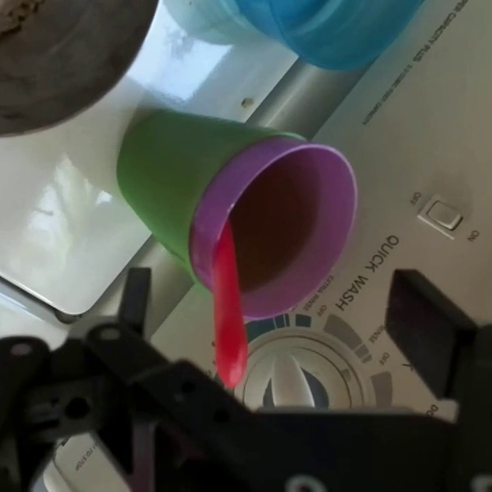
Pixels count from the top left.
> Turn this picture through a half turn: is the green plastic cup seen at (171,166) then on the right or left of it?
right
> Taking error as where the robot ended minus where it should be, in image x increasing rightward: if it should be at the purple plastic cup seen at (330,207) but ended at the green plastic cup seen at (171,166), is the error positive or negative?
negative
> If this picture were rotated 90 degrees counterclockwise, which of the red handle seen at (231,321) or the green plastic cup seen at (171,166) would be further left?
the green plastic cup
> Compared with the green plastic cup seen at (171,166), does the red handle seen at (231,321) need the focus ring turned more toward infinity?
no
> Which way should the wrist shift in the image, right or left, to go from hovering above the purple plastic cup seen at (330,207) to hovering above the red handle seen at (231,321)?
left
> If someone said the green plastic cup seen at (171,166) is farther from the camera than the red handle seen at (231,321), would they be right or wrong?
right
